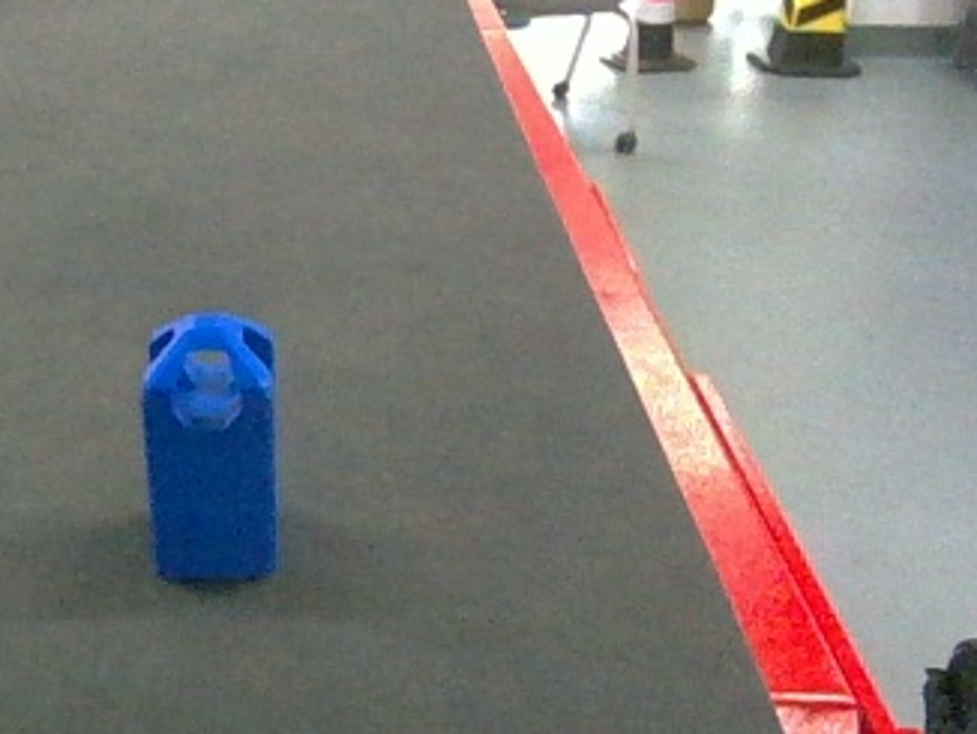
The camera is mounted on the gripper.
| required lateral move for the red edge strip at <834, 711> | right |
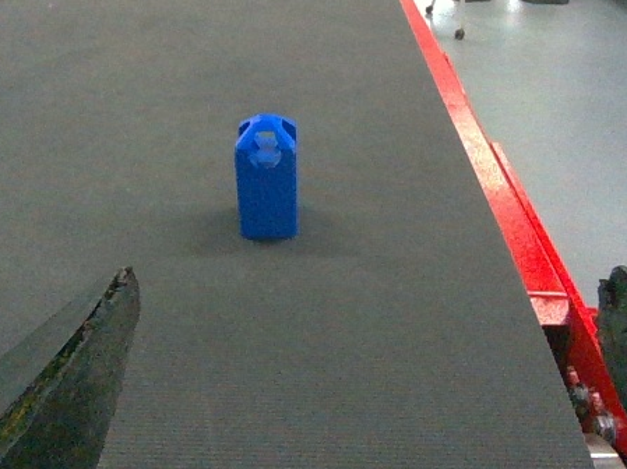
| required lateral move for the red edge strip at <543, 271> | right |
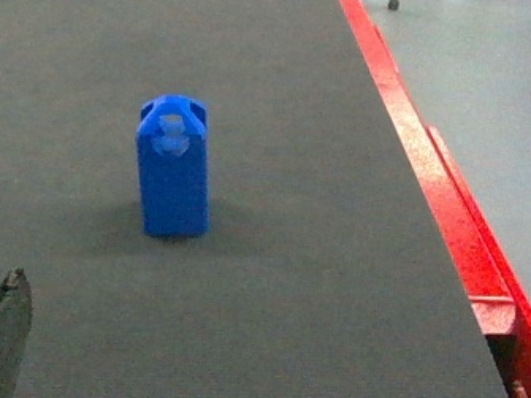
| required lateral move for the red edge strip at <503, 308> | right |
